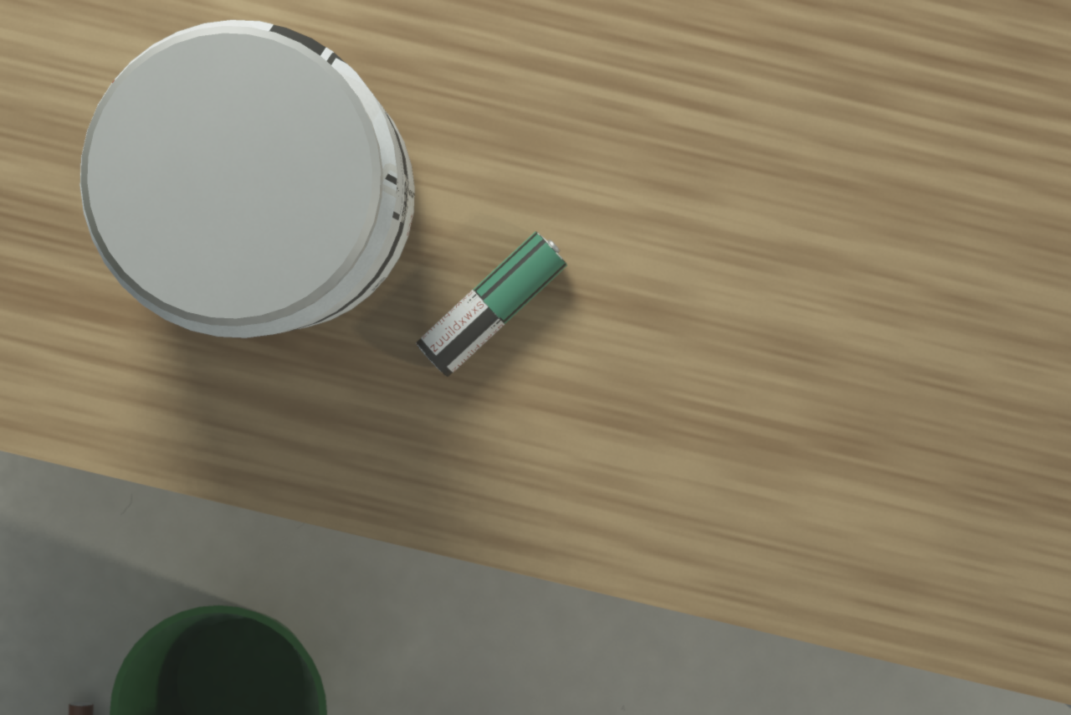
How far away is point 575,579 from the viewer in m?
0.78

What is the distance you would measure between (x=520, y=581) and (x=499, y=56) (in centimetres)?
36.5

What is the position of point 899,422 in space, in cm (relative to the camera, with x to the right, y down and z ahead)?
(11.1, 2.0, 77.4)

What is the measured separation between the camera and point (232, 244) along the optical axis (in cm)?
63.5

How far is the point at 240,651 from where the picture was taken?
1.08m

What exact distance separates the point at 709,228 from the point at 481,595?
350 mm

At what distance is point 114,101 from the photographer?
634mm

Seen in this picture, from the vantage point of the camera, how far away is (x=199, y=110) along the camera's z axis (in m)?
0.63

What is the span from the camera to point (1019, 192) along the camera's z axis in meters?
0.77

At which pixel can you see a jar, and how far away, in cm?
(245,181), 63.4 cm

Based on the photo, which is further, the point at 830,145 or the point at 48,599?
the point at 48,599

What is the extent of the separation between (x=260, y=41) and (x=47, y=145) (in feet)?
0.52

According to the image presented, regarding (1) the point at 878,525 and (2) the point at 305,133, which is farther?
(1) the point at 878,525

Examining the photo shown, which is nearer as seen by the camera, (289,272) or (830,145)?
(289,272)

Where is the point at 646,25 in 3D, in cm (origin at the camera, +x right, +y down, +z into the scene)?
(3.4, -10.1, 77.0)

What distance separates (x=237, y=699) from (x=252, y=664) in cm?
1.6

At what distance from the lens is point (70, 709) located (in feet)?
3.53

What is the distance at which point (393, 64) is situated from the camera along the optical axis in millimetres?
770
